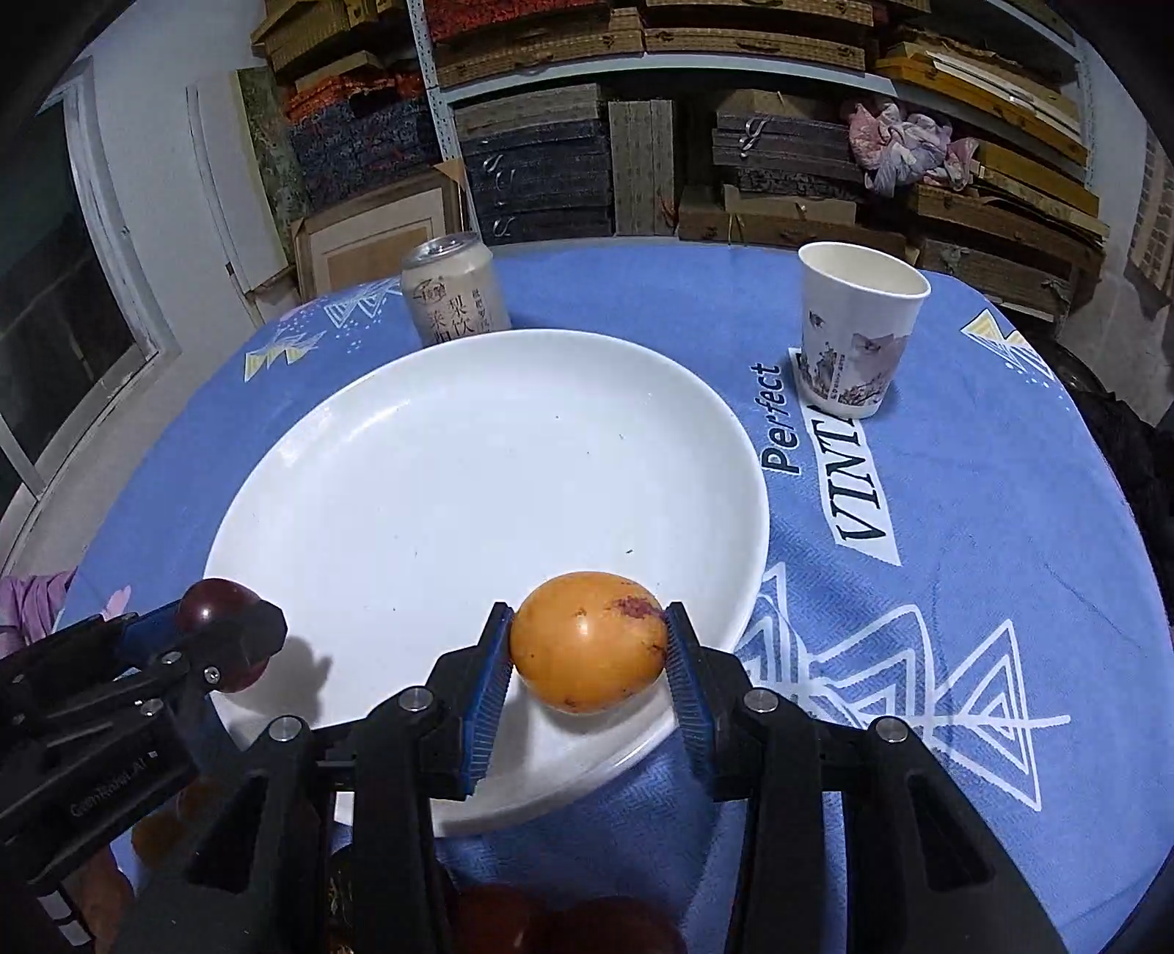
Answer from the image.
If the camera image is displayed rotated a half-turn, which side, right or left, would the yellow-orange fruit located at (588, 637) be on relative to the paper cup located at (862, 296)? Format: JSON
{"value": "right"}
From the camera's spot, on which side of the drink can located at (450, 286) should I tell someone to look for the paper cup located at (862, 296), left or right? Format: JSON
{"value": "right"}
